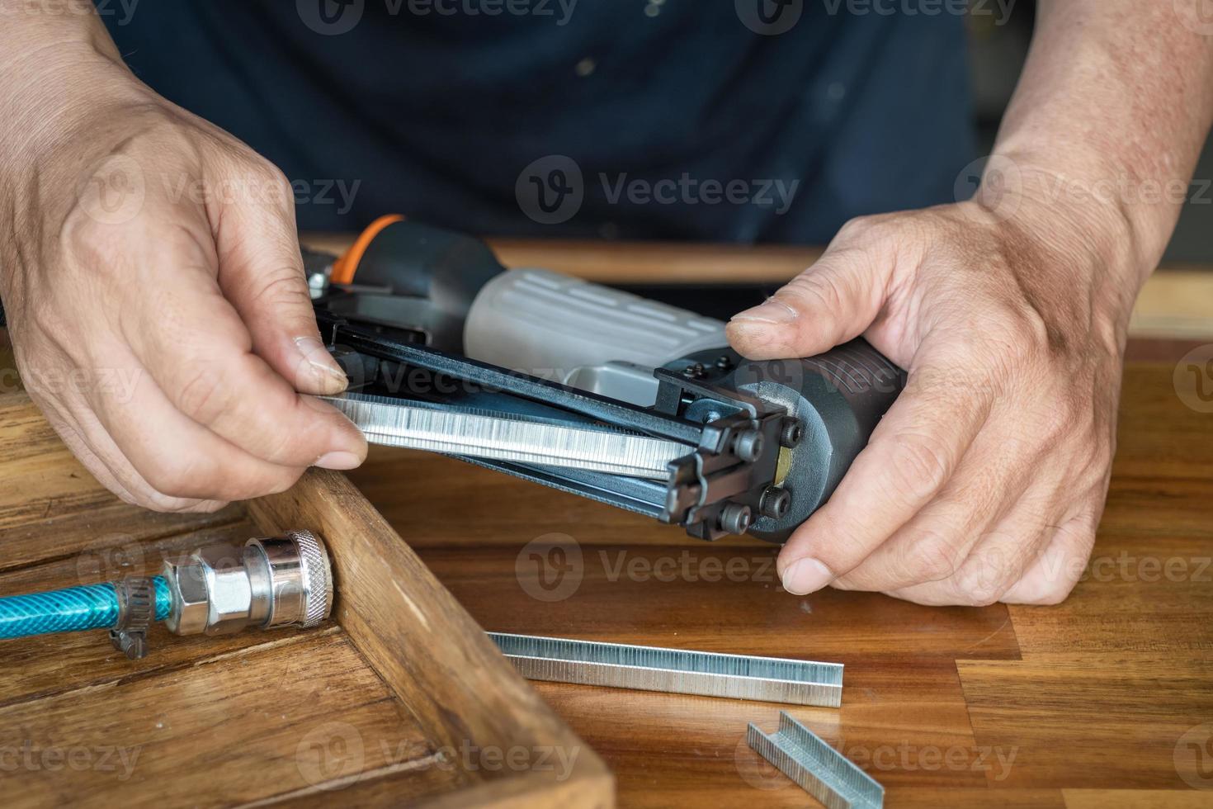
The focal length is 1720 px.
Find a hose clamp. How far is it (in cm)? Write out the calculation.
Position in the image: (134, 615)
Edge pixels: (130, 659), (137, 576)
Apparent size = sqrt((137 - 130)^2 + (659 - 576)^2) = 83 px
Physical size: about 2.4 cm
Distance = focal length * physical size / apparent size = 1720 * 2.4 / 83 = 49.7 cm
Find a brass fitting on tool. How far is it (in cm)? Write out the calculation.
Position in the image: (250, 586)
Edge pixels: (172, 597), (330, 574)
Apparent size = sqrt((330 - 172)^2 + (597 - 574)^2) = 160 px
Physical size: about 4.7 cm
Distance = focal length * physical size / apparent size = 1720 * 4.7 / 160 = 50.5 cm
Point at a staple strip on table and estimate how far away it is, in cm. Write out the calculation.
Position in the image: (673, 671)
Edge pixels: (498, 646), (841, 688)
Apparent size = sqrt((841 - 498)^2 + (688 - 646)^2) = 346 px
Physical size: about 10.5 cm
Distance = focal length * physical size / apparent size = 1720 * 10.5 / 346 = 52.2 cm
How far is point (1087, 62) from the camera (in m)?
0.687
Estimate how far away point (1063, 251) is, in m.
0.638
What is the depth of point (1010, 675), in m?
0.545
